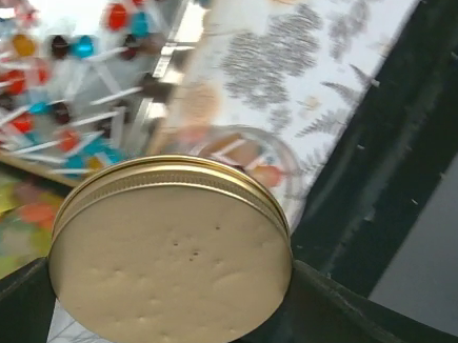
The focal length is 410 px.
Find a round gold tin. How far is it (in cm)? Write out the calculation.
Position in the image: (172, 258)
Endpoints: (50, 254), (290, 254)
Size in pixels = 290 - 50 = 240 px
Physical size ≈ 7.6 cm
Depth = focal length * physical size / size in pixels = 410 * 7.6 / 240 = 13.0 cm
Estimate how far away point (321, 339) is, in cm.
11.1
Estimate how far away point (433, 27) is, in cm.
33.0
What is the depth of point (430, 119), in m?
0.353
